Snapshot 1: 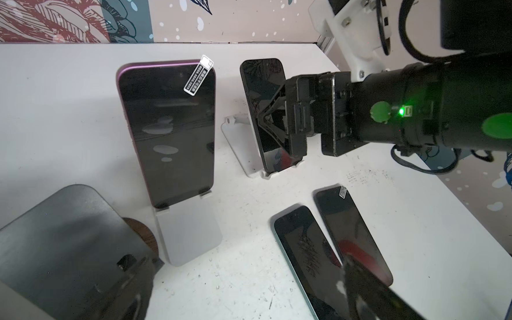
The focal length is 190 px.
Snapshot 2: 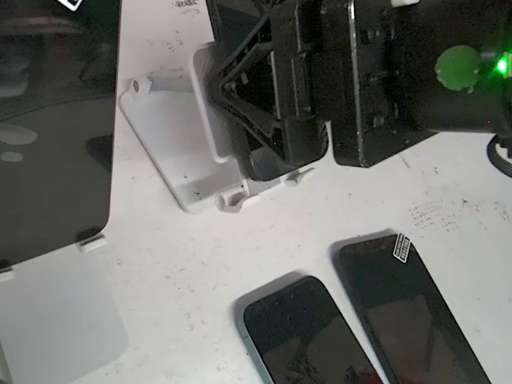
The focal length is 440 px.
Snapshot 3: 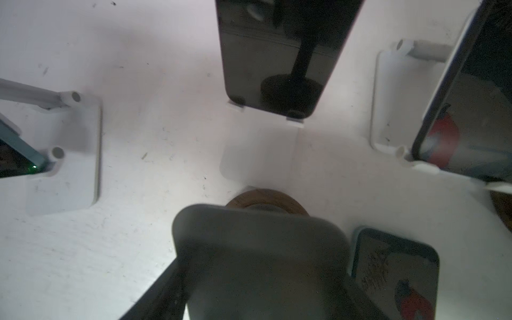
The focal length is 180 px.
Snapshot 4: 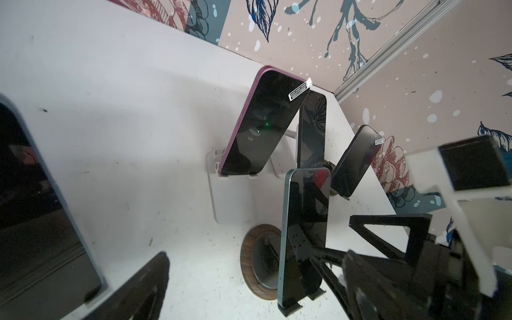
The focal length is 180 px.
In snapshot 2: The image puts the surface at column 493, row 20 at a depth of 0.171 meters.
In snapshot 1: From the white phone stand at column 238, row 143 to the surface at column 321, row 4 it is 0.216 meters.
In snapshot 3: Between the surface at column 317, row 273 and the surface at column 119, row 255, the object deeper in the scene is the surface at column 119, row 255.
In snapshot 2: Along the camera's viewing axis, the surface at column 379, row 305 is 0.344 meters out.
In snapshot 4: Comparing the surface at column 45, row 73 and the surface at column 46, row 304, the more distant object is the surface at column 45, row 73.
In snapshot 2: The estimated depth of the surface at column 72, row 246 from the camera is 0.227 meters.
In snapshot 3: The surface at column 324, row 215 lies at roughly 0.171 meters from the camera.
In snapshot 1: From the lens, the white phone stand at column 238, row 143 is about 0.342 meters away.
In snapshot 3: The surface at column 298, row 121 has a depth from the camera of 0.146 meters.
